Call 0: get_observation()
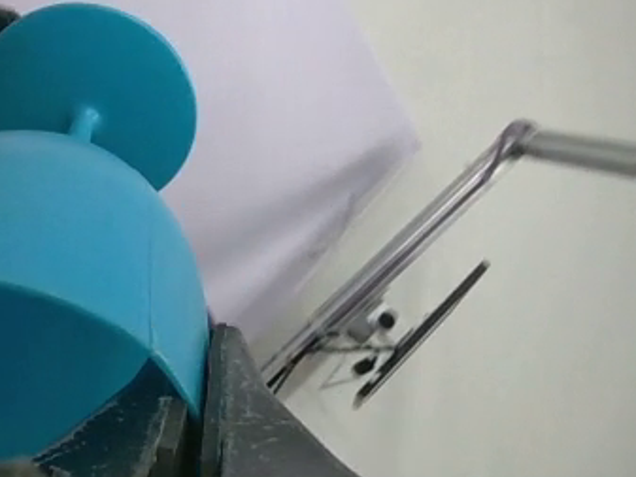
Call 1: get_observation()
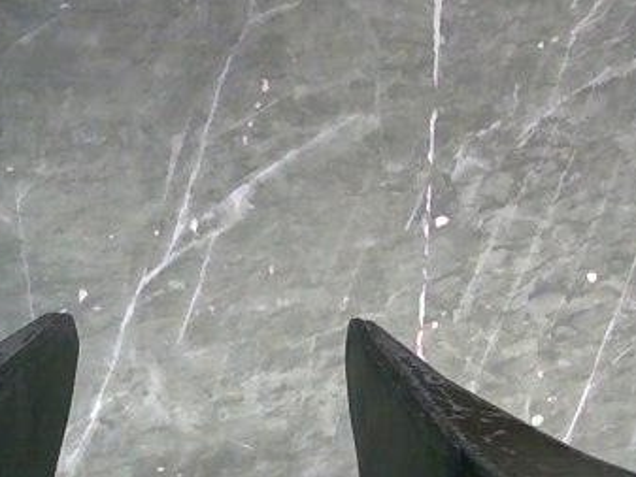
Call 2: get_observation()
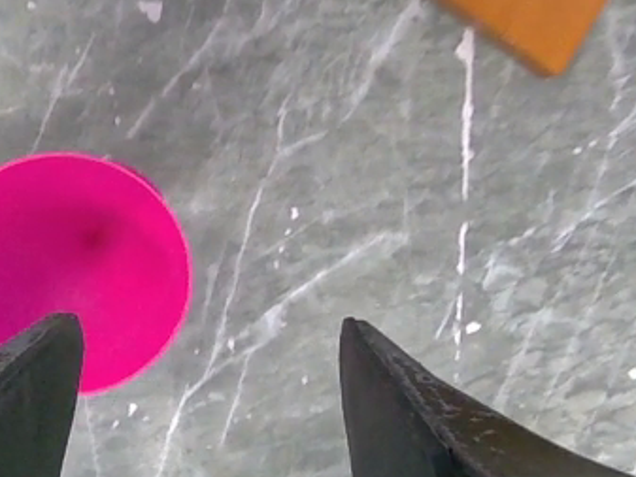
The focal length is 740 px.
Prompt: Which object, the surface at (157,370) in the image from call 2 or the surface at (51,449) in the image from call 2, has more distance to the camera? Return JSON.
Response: {"value": "surface at (157,370) in the image from call 2"}

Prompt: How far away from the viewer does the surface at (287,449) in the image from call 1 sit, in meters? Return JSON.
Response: {"value_m": 0.410}

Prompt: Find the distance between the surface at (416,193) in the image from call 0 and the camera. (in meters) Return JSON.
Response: {"value_m": 1.142}

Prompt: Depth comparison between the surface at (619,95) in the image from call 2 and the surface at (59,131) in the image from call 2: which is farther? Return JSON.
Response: {"value": "surface at (619,95) in the image from call 2"}

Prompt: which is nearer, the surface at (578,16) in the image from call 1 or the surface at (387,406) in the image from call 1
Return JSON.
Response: {"value": "surface at (387,406) in the image from call 1"}

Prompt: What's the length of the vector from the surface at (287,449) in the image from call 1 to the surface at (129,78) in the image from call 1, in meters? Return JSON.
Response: {"value_m": 0.217}

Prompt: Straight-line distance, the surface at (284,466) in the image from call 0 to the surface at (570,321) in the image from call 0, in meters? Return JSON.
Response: {"value_m": 1.355}

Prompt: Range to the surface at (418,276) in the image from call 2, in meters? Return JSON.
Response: {"value_m": 0.441}

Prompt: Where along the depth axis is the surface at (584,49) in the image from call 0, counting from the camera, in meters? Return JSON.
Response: {"value_m": 1.229}

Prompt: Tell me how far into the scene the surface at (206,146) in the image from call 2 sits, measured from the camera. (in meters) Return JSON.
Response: {"value_m": 0.405}

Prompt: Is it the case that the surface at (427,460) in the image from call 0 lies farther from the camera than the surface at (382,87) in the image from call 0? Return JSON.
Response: {"value": true}

